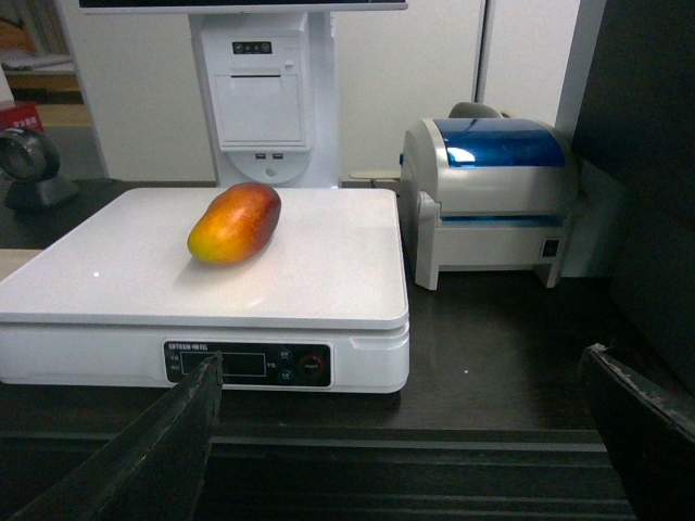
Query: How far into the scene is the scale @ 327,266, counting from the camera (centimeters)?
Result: 40.1 centimeters.
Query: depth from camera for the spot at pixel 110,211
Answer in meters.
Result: The camera is 0.517 meters from the spot at pixel 110,211.
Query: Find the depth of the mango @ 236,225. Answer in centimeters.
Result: Somewhere near 37.7 centimeters.
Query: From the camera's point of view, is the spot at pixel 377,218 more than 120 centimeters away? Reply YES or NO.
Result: NO
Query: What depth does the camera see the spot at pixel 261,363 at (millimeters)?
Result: Somewhere near 344 millimeters.
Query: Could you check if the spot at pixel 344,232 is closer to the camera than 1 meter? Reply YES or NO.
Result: YES
